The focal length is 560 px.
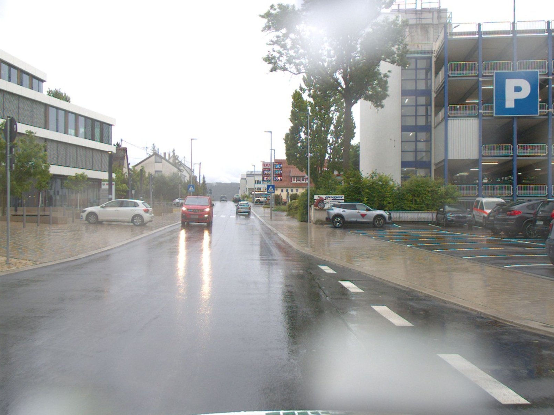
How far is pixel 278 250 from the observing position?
174ft

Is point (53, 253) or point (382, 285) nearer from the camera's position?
point (382, 285)

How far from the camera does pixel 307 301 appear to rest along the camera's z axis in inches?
355

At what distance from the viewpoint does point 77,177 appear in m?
66.0

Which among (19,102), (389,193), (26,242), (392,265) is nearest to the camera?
(392,265)

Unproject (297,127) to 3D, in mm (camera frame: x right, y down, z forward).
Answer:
(1947, -7347, 53946)

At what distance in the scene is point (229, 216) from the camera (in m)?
52.9

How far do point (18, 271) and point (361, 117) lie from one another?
178 feet

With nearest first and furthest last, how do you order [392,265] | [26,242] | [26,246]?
[392,265]
[26,246]
[26,242]

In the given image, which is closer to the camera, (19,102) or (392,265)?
(392,265)

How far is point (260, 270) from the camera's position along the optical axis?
2077 inches

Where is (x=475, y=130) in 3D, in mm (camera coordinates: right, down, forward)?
(15585, -5808, 43795)

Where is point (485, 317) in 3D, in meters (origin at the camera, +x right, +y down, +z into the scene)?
(2.99, 1.51, 8.00)

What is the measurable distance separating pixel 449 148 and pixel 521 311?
3755 cm

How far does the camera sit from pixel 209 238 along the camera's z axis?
120 feet

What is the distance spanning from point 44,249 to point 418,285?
34.5 ft

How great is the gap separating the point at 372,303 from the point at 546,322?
8.24ft

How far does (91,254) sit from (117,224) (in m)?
16.4

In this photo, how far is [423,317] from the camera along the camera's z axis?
7.80 meters

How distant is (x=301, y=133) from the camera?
5514 cm

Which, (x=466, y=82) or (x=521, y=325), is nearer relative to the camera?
(x=521, y=325)

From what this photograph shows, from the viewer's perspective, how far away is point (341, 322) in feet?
24.1

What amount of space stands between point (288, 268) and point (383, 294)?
43312mm
